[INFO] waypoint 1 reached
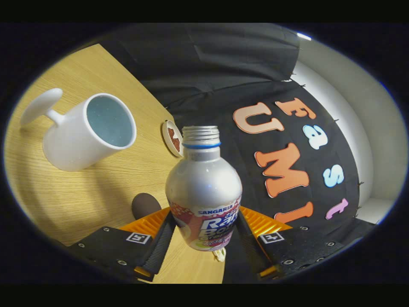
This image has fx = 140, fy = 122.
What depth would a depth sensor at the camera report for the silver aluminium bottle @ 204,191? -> 3.5 inches
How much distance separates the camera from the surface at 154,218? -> 4.3 inches
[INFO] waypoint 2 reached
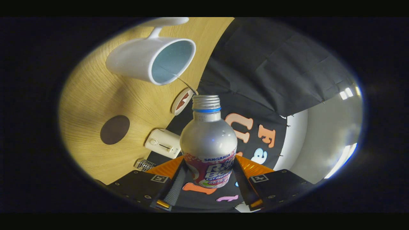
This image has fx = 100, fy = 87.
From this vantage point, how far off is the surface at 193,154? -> 3.8 inches
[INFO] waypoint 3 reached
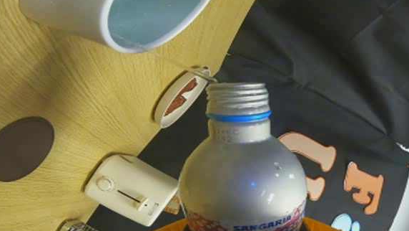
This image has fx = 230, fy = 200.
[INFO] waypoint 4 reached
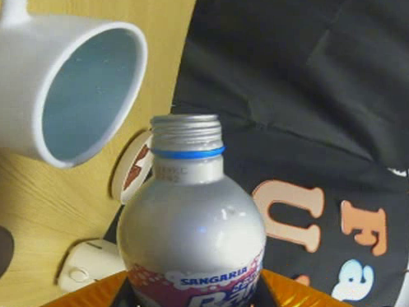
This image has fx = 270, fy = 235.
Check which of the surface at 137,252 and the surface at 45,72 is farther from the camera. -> the surface at 137,252
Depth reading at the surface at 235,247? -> 3.6 inches
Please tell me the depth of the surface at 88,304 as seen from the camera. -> 3.5 inches
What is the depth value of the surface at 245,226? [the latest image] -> 3.8 inches
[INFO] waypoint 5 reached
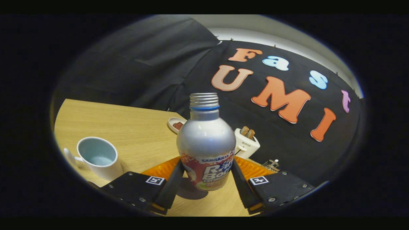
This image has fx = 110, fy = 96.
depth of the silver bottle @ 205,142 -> 3.5 inches
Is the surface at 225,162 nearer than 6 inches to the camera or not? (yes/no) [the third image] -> yes
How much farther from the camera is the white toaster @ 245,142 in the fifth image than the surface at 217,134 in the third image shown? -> 11.6 inches
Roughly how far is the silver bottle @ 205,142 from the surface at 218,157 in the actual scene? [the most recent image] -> 0.8 inches
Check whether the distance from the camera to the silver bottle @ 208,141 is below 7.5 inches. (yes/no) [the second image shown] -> yes
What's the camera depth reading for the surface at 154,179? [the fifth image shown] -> 2.7 inches
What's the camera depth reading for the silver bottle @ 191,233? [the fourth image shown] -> 3.5 inches
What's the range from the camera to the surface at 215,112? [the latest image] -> 3.9 inches
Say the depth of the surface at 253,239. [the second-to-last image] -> 3.9 inches
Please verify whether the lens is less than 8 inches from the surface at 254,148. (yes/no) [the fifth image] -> no
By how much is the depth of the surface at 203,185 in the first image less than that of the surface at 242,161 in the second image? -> 0.9 inches
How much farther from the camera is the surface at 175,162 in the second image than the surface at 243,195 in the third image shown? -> 1.1 inches
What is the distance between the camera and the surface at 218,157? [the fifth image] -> 3.6 inches
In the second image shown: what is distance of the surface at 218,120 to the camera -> 4.0 inches
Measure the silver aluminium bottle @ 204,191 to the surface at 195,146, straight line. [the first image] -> 1.4 inches
